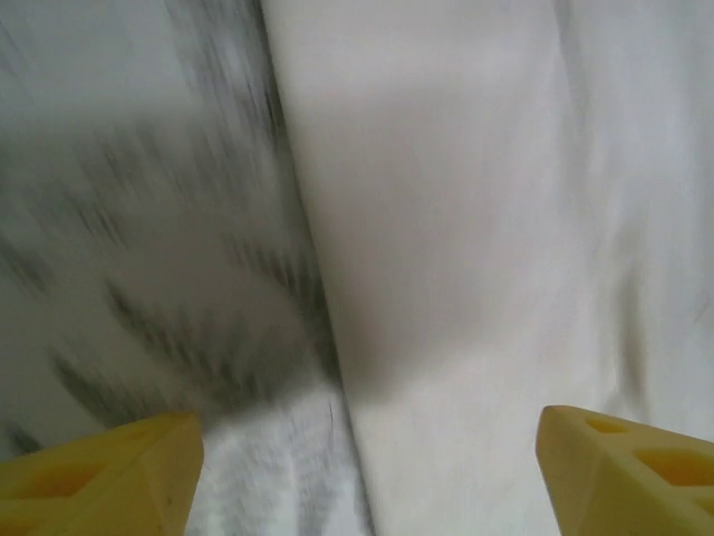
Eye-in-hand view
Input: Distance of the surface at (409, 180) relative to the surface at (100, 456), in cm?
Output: 10.0 cm
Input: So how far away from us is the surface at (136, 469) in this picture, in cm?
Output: 7.0 cm
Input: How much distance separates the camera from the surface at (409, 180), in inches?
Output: 5.1 in
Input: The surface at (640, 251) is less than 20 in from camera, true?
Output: Yes
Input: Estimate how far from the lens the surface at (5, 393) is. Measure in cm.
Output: 9.7 cm
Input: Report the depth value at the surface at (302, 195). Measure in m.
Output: 0.118 m
